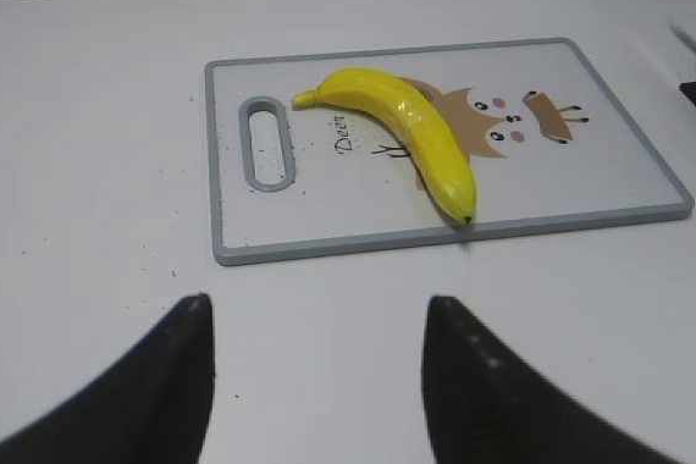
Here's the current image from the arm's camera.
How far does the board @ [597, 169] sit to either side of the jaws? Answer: About 22.7 centimetres right.
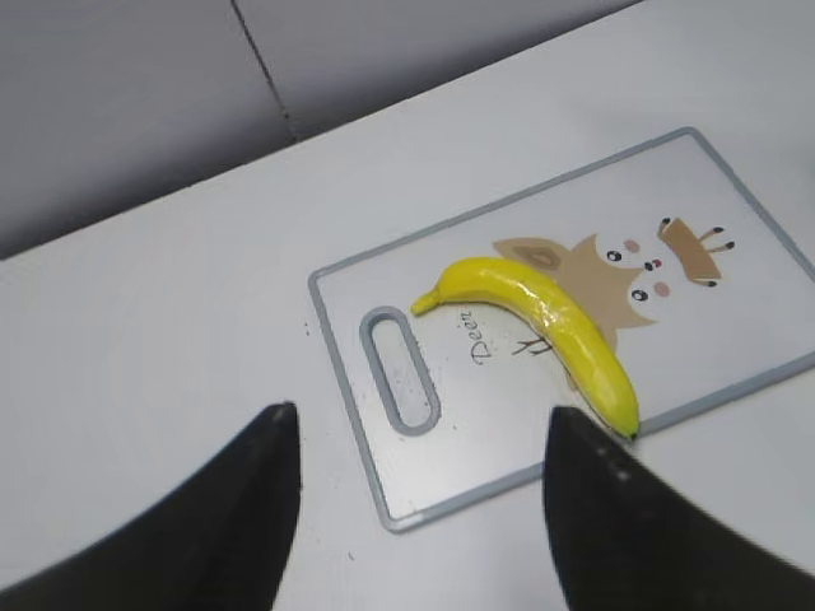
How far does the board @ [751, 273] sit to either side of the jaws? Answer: About 25.2 centimetres right.
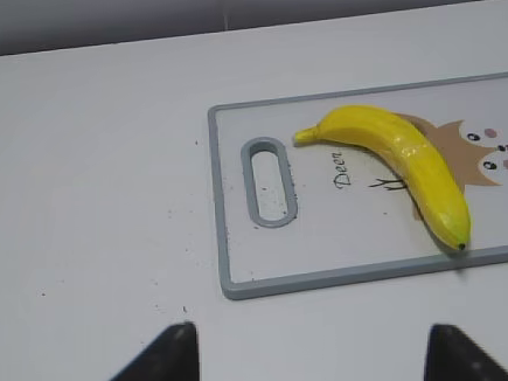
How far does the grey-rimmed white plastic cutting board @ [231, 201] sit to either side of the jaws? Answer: About 6.3 centimetres left.
